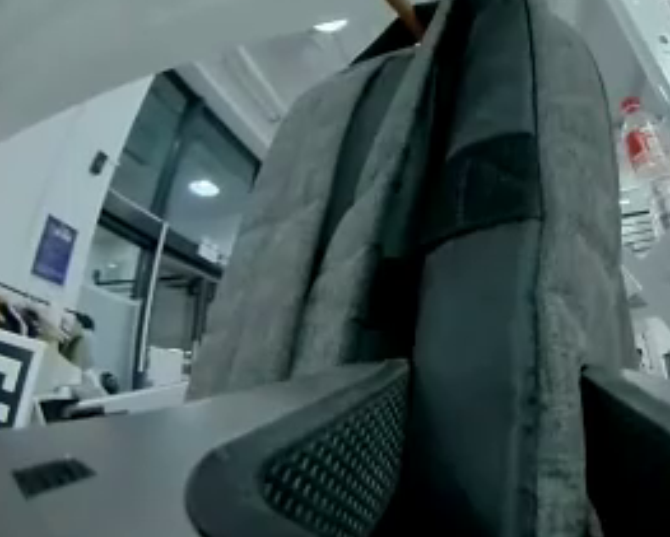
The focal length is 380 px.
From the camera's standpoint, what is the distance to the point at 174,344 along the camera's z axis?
14.678 ft

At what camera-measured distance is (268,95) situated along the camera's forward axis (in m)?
4.48

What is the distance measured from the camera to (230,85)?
4394mm

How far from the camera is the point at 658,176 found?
0.34 meters

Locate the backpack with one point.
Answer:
(447, 171)

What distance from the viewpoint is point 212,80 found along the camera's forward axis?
434.2 centimetres

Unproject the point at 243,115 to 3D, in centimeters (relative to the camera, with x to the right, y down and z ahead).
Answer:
(-123.1, -182.6, 485.0)

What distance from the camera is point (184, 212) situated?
15.303ft

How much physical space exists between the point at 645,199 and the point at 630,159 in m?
0.07

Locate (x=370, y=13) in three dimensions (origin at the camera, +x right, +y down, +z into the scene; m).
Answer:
(0.071, -0.947, 1.287)

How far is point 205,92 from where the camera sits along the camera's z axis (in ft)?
15.32

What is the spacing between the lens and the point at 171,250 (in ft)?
14.32
